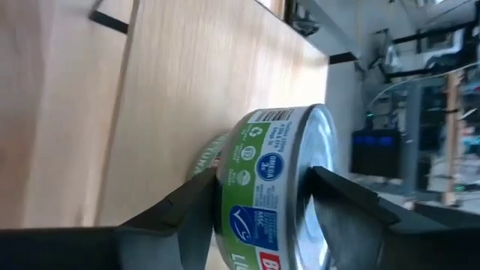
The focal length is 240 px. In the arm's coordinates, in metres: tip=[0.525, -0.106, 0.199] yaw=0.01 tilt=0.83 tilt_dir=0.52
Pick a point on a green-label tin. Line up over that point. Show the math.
Green-label tin: at (274, 187)
Where the gripper would land: (194, 165)
Error right in the picture ≈ -0.017 m (measured parallel to the ground, though from here the point appears right of the landing spot)
Error up in the picture ≈ 0.001 m
Picture right, in the arm's axes = (cos(yaw), sin(yaw)) = (cos(0.01), sin(0.01)) = (1.000, 0.010)
Picture up, in the arm's axes = (-sin(yaw), cos(yaw)) = (-0.010, 1.000)
Move = error right · picture right + error up · picture up = -0.017 · (1.000, 0.010) + 0.001 · (-0.010, 1.000) = (-0.017, 0.001) m
Goal = tip + move = (0.525, -0.106) + (-0.017, 0.001) = (0.508, -0.105) m
Length of the move = √((-0.017)² + 0.001²) = 0.017 m
Lined up before moving (within 0.02 m)? 0.017 < 0.02, so yes
